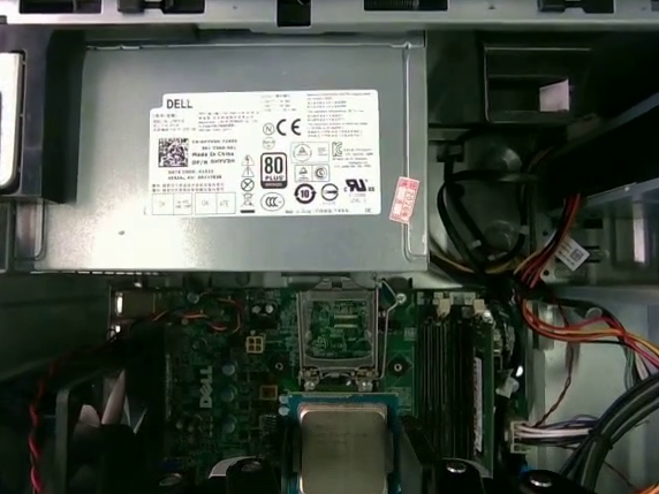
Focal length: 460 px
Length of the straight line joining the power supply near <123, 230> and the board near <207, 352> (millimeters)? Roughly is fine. 156 mm
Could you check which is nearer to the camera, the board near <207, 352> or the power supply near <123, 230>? the power supply
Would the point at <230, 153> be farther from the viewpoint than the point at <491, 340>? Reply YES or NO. NO
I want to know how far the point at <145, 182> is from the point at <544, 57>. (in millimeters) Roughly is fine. 143 mm
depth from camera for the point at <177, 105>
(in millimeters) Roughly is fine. 154 mm
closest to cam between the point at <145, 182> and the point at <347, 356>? the point at <145, 182>
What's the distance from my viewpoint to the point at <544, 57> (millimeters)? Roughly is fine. 158 mm
